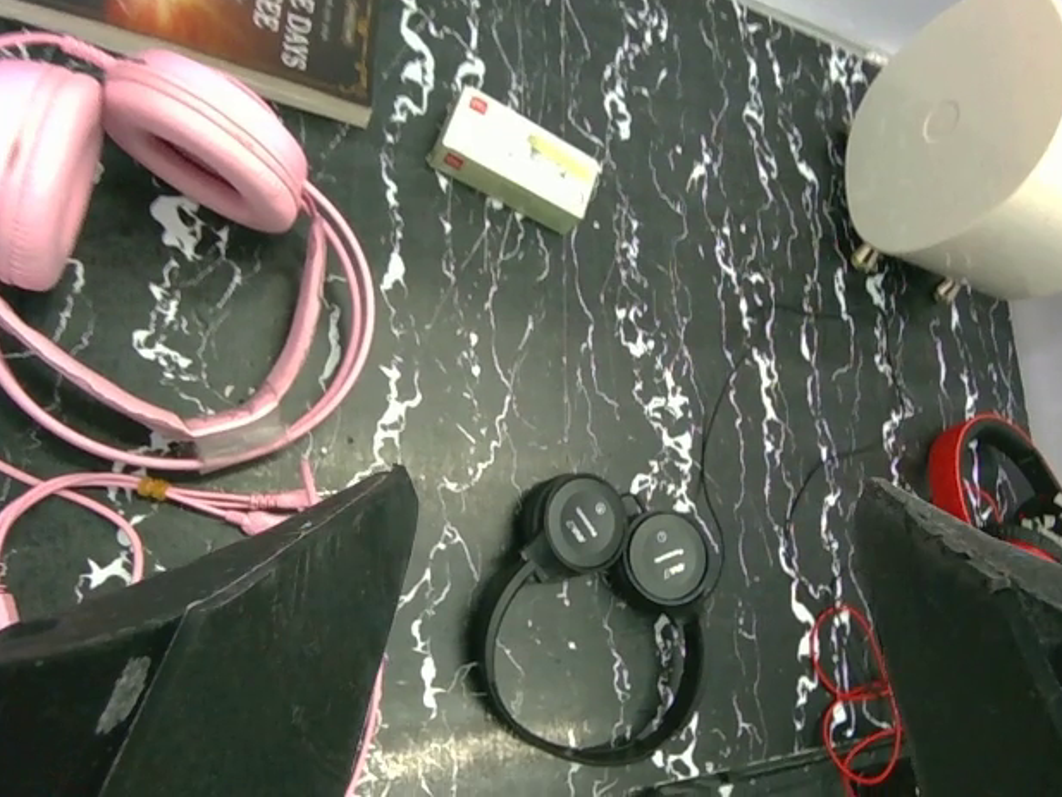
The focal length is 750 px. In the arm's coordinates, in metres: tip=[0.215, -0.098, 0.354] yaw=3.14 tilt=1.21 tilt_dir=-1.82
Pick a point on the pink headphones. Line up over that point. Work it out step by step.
Pink headphones: pixel (12, 150)
Spot straight below the gripper: (315, 552)
Error right in the picture ≈ -0.155 m
Error up in the picture ≈ 0.160 m
Picture right, in the arm's axes = (cos(yaw), sin(yaw)) = (cos(3.14), sin(3.14)) = (-1.000, 0.002)
Picture up, in the arm's axes = (-sin(yaw), cos(yaw)) = (-0.002, -1.000)
Move = error right × picture right + error up × picture up = -0.155 × (-1.000, 0.002) + 0.160 × (-0.002, -1.000) = (0.155, -0.160) m
New position = tip + move = (0.215, -0.098) + (0.155, -0.160) = (0.370, -0.258) m
Length of the move = √(0.155² + (-0.160)²) = 0.223 m
Lined up already (within 0.02 m)? 0.223 ≥ 0.02, so no
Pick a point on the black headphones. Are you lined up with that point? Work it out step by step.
Black headphones: pixel (580, 531)
Spot straight below the gripper: (315, 552)
Error right in the picture ≈ 0.155 m
Error up in the picture ≈ 0.017 m
Picture right, in the arm's axes = (cos(yaw), sin(yaw)) = (cos(3.14), sin(3.14)) = (-1.000, 0.002)
Picture up, in the arm's axes = (-sin(yaw), cos(yaw)) = (-0.002, -1.000)
Move = error right × picture right + error up × picture up = 0.155 × (-1.000, 0.002) + 0.017 × (-0.002, -1.000) = (-0.155, -0.017) m
New position = tip + move = (0.215, -0.098) + (-0.155, -0.017) = (0.060, -0.115) m
Length of the move = √((-0.155)² + (-0.017)²) = 0.156 m
Lined up (within 0.02 m)? 0.156 ≥ 0.02, so no
